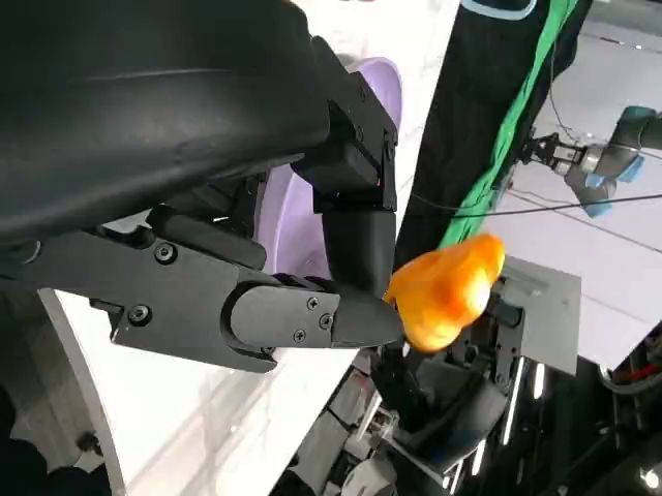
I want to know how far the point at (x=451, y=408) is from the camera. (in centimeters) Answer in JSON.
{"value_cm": 30.0}
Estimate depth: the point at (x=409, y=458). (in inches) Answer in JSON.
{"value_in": 11.5}
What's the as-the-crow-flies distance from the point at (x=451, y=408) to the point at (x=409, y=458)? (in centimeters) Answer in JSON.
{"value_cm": 4.7}
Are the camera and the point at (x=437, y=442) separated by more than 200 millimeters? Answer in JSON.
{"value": true}
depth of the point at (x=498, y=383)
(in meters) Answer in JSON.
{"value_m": 0.293}
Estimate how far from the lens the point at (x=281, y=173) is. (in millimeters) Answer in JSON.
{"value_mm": 209}
